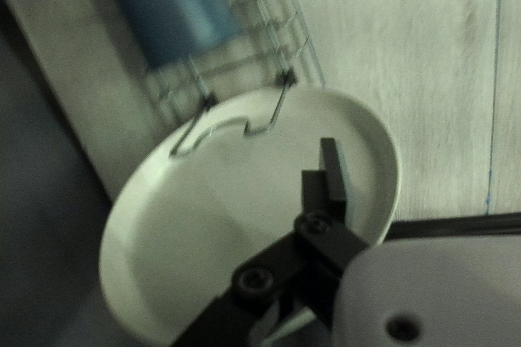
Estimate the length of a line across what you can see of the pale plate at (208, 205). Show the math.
Real size ≈ 24.7 cm
Edge pixels: (100, 272), (387, 132)
Size in pixels = √((387 − 100)² + (272 − 132)²) = 319 px
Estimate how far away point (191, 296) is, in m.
0.28
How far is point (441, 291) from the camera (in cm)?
7.0
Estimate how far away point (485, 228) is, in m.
0.45
